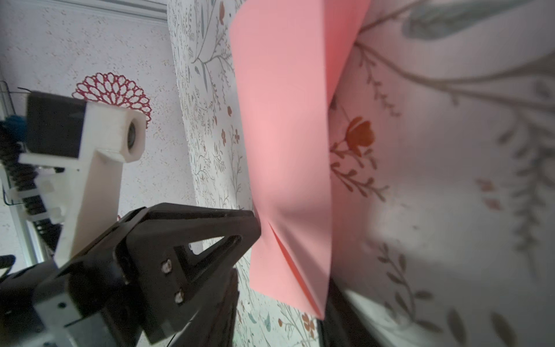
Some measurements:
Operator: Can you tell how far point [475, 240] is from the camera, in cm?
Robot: The depth is 5 cm.
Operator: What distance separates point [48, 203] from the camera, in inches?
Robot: Looks like 4 in.
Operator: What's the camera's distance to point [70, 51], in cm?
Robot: Point [70, 51] sits about 48 cm away.
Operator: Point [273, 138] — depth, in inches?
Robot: That's 4 in.
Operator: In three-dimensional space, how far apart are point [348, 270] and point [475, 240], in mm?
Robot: 47 mm
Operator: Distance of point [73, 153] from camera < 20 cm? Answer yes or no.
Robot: Yes
